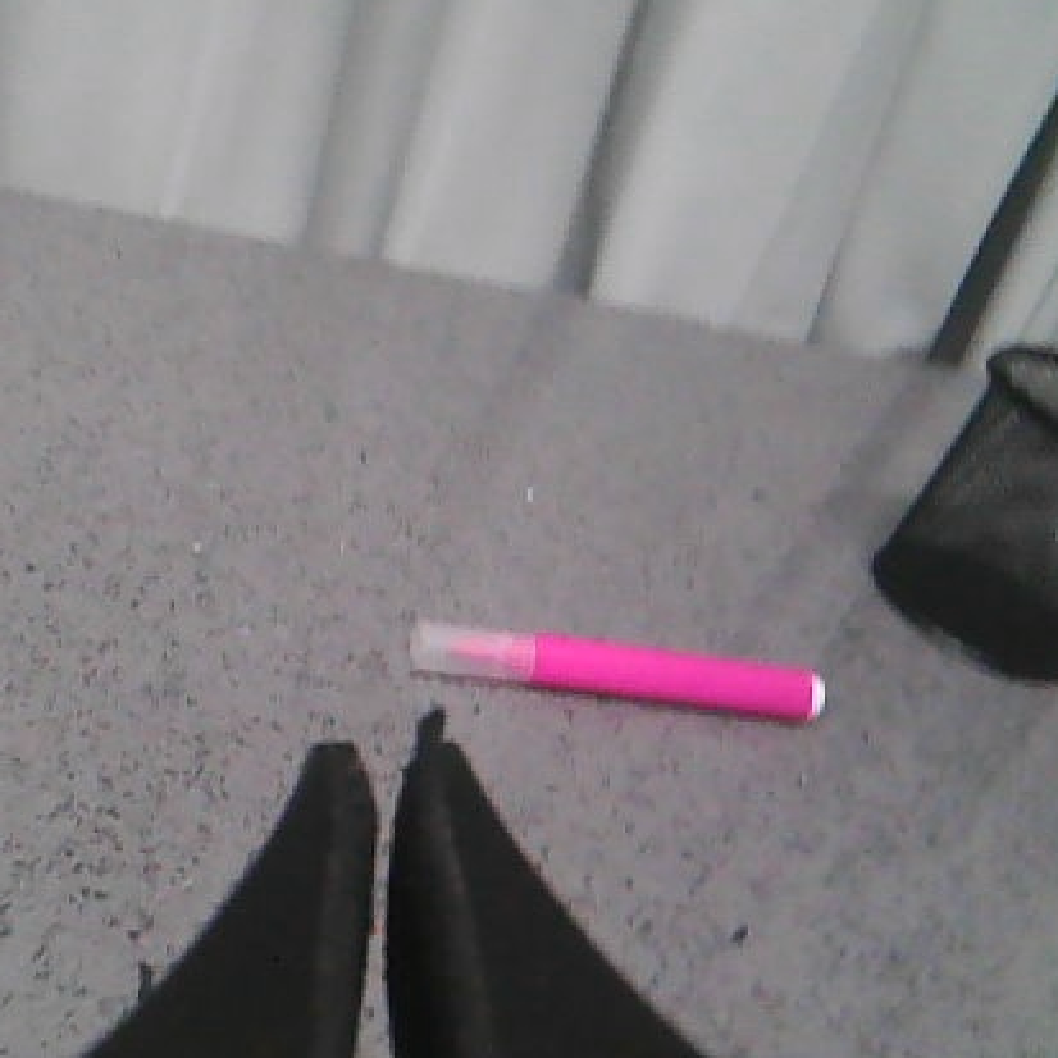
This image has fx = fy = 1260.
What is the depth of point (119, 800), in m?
0.30
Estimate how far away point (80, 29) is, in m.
0.56
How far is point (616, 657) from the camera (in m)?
0.38
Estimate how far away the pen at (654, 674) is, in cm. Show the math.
Real size: about 13.1 cm
Opposite edges: (411, 641), (822, 697)
Apparent size = sqrt((822 - 411)^2 + (697 - 641)^2) = 415 px
Depth = focal length * real size / apparent size = 1260 * 13.1 / 415 = 39.8 cm
